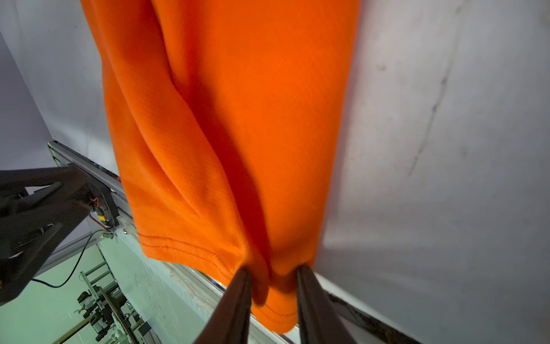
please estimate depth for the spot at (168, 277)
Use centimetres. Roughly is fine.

27 centimetres

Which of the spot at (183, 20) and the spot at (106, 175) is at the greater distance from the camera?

the spot at (106, 175)

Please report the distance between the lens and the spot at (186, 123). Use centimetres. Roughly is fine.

8 centimetres

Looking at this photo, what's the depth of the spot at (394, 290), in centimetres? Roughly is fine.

8 centimetres

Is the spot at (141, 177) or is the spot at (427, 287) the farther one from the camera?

the spot at (141, 177)

